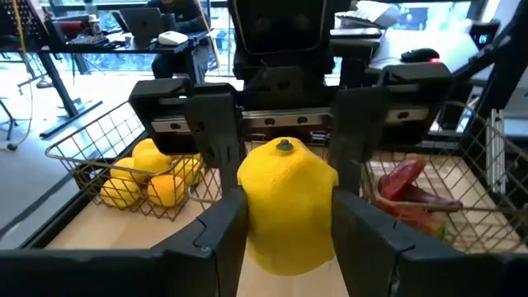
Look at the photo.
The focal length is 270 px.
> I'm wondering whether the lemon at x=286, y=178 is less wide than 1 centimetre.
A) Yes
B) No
B) No
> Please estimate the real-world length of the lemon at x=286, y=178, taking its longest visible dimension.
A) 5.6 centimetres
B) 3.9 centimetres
A) 5.6 centimetres
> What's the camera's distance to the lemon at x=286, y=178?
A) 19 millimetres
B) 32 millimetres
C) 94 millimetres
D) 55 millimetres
C) 94 millimetres
